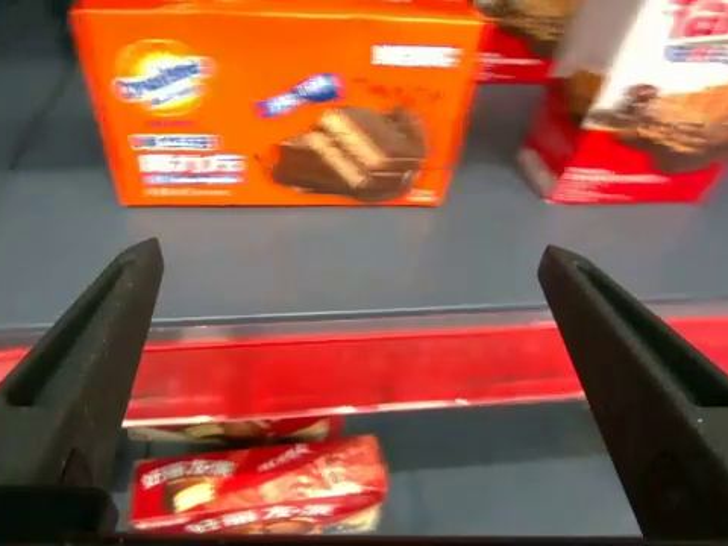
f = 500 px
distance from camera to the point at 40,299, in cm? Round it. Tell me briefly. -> Estimated at 22 cm.
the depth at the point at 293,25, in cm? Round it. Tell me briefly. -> About 22 cm from the camera.
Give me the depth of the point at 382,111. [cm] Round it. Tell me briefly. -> Roughly 25 cm from the viewpoint.
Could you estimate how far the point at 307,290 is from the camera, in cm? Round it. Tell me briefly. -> I'd say 24 cm.
